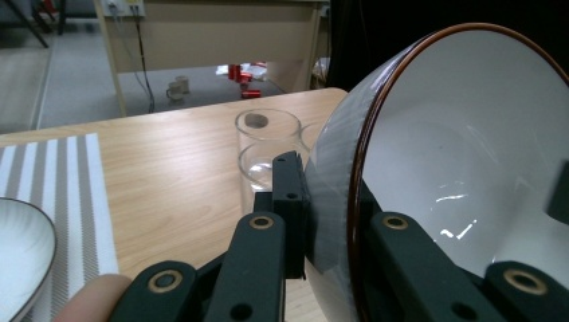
Please report the distance between the lens and the spot at pixel x=470, y=78. I need it in millimetres. Roughly is fine.
=> 105 millimeters
Which has the lower depth value, the spot at pixel x=77, y=15 or the spot at pixel x=376, y=98?
=> the spot at pixel x=376, y=98
Tell me the distance from the viewpoint to the spot at pixel x=180, y=213. I need it in millimetres. Roughly is fine.
=> 315 millimeters
Estimate depth: the spot at pixel x=144, y=22. I need it in millimetres. Roughly is fine.
=> 1358 millimeters
Identify the one closer to the camera: the spot at pixel x=144, y=70 or the spot at pixel x=97, y=273.
=> the spot at pixel x=97, y=273
Determine the distance from the spot at pixel x=77, y=15 to the spot at pixel x=97, y=273. I need it in millimetres. Roughly is fine.
=> 3825 millimeters
Checking: how far is the spot at pixel x=376, y=98 from the spot at pixel x=144, y=70 in millimetres? Roughly is fine.
=> 1583 millimeters
